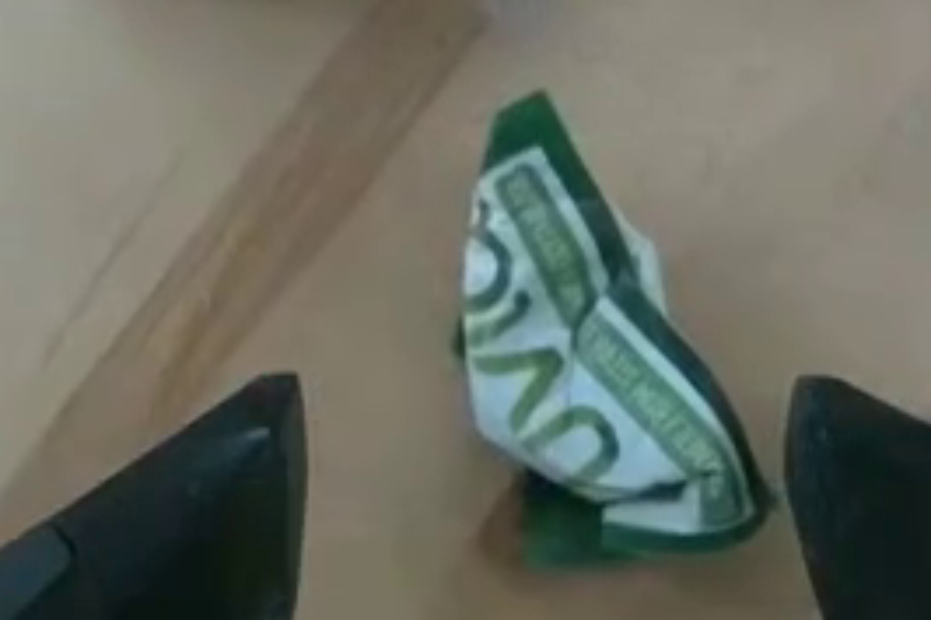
### How far back from the lens is the crumpled green-and-white packet at x=596, y=376?
approx. 119mm

### Can the hand, opened 40mm, get around the crumpled green-and-white packet at x=596, y=376? Reply YES or NO.
YES

### how long the crumpled green-and-white packet at x=596, y=376 is?
approx. 46mm

